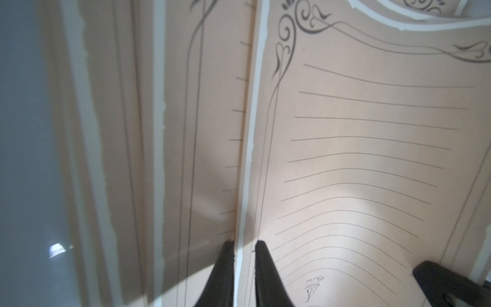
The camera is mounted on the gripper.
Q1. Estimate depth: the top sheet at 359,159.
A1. 5 inches

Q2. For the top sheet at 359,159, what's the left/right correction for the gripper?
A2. 3 inches to the right

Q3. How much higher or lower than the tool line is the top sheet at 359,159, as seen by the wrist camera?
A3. 1 inch up

